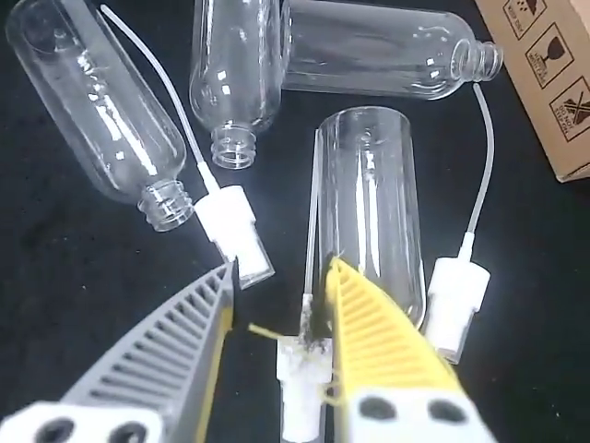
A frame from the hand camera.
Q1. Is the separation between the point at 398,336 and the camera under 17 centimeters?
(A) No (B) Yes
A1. B

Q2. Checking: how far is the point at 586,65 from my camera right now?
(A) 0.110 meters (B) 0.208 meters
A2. B

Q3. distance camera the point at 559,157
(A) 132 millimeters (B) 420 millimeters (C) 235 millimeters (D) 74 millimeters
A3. C

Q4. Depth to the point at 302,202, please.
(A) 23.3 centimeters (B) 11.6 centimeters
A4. A

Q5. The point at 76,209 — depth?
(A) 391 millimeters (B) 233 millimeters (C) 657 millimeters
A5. B

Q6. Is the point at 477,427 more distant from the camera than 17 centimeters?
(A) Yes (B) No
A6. B

